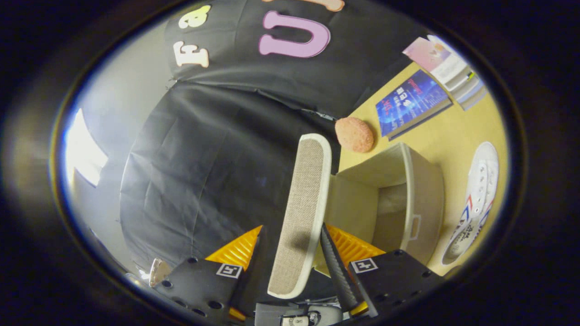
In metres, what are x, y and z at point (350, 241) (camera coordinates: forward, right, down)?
(0.097, 0.048, 0.072)

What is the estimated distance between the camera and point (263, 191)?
0.70 metres

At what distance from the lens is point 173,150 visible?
0.68m

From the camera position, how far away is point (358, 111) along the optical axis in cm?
65.4

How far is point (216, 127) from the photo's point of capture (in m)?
0.76

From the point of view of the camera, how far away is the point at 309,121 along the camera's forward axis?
0.85 metres

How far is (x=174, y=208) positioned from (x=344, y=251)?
2.729 feet

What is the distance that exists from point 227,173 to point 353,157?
59.1 centimetres

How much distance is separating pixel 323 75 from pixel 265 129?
1.507ft

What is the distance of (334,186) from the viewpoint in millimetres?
320

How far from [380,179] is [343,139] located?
0.849 feet

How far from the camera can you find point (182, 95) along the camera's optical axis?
2.573ft

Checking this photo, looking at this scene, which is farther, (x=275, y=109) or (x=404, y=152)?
(x=275, y=109)

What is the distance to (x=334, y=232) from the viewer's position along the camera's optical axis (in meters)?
0.12

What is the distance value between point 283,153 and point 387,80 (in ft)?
2.29

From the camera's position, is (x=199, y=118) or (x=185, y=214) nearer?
(x=185, y=214)

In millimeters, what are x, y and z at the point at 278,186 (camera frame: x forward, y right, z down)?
(716, -56, 132)

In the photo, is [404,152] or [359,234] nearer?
[404,152]

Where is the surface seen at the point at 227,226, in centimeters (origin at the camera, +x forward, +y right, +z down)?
(60.4, -30.1, 34.3)

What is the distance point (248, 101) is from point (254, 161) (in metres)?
0.44

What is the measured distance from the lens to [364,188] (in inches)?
13.80

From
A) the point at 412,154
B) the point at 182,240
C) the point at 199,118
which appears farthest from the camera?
the point at 199,118

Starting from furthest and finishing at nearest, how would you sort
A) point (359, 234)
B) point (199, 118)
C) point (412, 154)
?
1. point (199, 118)
2. point (359, 234)
3. point (412, 154)
